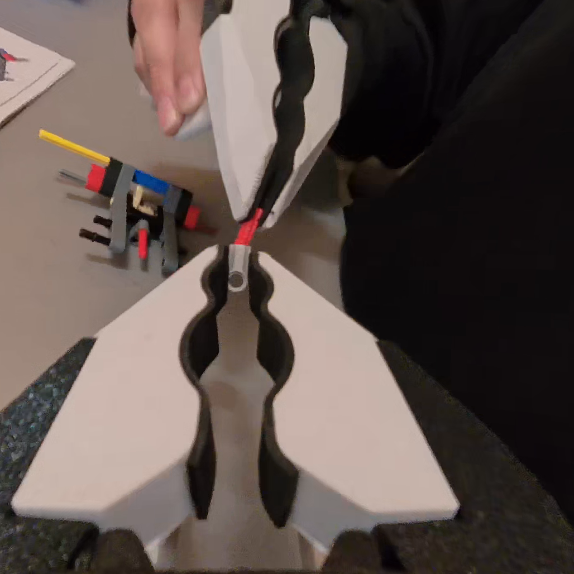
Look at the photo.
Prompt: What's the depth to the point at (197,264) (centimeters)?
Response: 12.1

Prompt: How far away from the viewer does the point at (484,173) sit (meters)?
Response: 0.263

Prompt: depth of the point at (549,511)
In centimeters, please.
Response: 6.7

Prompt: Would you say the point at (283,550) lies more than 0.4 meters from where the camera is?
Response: no

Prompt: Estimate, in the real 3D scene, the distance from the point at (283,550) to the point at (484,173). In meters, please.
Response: 0.218

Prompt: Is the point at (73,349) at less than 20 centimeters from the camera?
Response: yes

